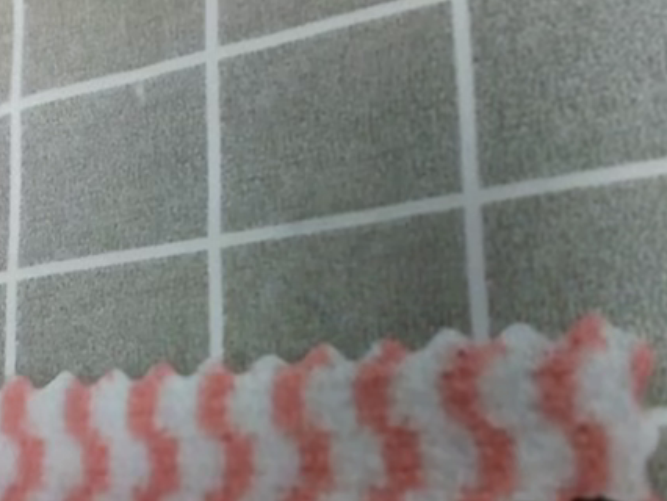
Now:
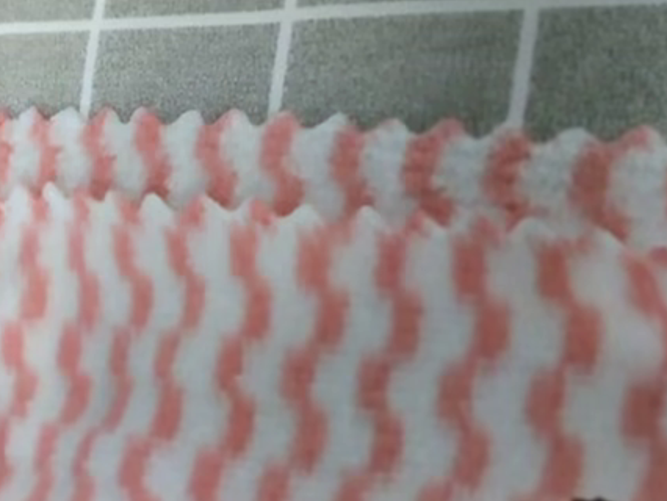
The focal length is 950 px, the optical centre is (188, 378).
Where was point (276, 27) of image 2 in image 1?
[3, 287]
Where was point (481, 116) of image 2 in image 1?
[189, 350]
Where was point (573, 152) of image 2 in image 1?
[270, 375]
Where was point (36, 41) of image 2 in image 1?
out of view
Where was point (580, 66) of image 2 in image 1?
[264, 295]
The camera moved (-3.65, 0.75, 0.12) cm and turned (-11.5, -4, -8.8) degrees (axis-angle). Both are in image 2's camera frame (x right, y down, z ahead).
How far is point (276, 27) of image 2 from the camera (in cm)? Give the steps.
Match in image 1: (3, 287)
Lens distortion: small
With the camera's turn undone = (3, 287) rotated by (11.5, 4, 8.8) degrees = (96, 67)
Parallax in x = 96 - 276 = -180 px
Pixels from centre = 96 - 188 = -92 px
Depth = (focal length × move right - pixels from centre × move ahead) / parallax = (950 × (-3.65) - (-92) × 0.12) / (-180) = (-3467.5 - (-11.04)) / (-180) = -3456.46 / (-180) = 19.2 cm
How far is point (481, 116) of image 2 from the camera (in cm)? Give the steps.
Match in image 1: (189, 350)
Lens distortion: small
With the camera's turn undone = (189, 350) rotated by (11.5, 4, 8.8) degrees = (276, 161)
Parallax in x = 276 - 481 = -205 px
Pixels from centre = 276 - 188 = 88 px
Depth = (focal length × move right - pixels from centre × move ahead) / parallax = (950 × (-3.65) - 88 × 0.12) / (-205) = (-3467.5 - 10.56) / (-205) = -3478.06 / (-205) = 17.0 cm
